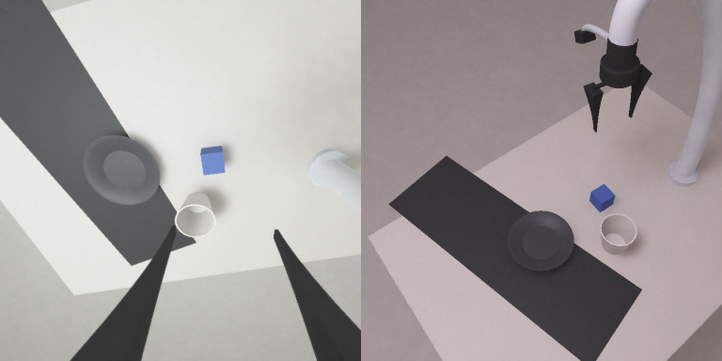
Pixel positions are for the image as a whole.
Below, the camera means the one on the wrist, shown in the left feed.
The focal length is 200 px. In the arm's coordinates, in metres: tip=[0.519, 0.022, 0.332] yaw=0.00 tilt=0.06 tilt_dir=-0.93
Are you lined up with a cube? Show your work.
Cube: pixel (213, 160)
Spot straight below the gripper: (215, 145)
Error right in the image ≈ -0.006 m
Error up in the image ≈ -0.018 m
Image right, in the arm's axes = (cos(yaw), sin(yaw)) = (cos(0.00), sin(0.00)) = (1.000, 0.000)
Image up, in the arm's axes = (-sin(yaw), cos(yaw)) = (0.000, 1.000)
Move = error right × image right + error up × image up = -0.006 × (1.000, 0.000) + (-0.018) × (0.000, 1.000) = (-0.006, -0.018) m
Goal = tip + move = (0.519, 0.022) + (-0.006, -0.018) = (0.513, 0.004) m
Length of the move = √((-0.006)² + (-0.018)²) = 0.019 m
Lined up (within 0.02 m)? 0.019 < 0.02, so yes
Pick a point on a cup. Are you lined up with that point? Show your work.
Cup: pixel (196, 215)
Spot straight below the gripper: (215, 145)
Error right in the image ≈ -0.046 m
Error up in the image ≈ -0.183 m
Image right, in the arm's axes = (cos(yaw), sin(yaw)) = (cos(0.00), sin(0.00)) = (1.000, 0.000)
Image up, in the arm's axes = (-sin(yaw), cos(yaw)) = (0.000, 1.000)
Move = error right × image right + error up × image up = -0.046 × (1.000, 0.000) + (-0.183) × (0.000, 1.000) = (-0.046, -0.183) m
Goal = tip + move = (0.519, 0.022) + (-0.046, -0.183) = (0.473, -0.161) m
Length of the move = √((-0.046)² + (-0.183)²) = 0.189 m
Lined up (within 0.02 m)? 0.189 ≥ 0.02, so no
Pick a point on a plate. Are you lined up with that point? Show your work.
Plate: pixel (121, 170)
Spot straight below the gripper: (215, 145)
Error right in the image ≈ -0.223 m
Error up in the image ≈ -0.063 m
Image right, in the arm's axes = (cos(yaw), sin(yaw)) = (cos(0.00), sin(0.00)) = (1.000, 0.000)
Image up, in the arm's axes = (-sin(yaw), cos(yaw)) = (0.000, 1.000)
Move = error right × image right + error up × image up = -0.223 × (1.000, 0.000) + (-0.063) × (0.000, 1.000) = (-0.223, -0.063) m
Goal = tip + move = (0.519, 0.022) + (-0.223, -0.063) = (0.296, -0.041) m
Length of the move = √((-0.223)² + (-0.063)²) = 0.232 m
Lined up (within 0.02 m)? 0.232 ≥ 0.02, so no
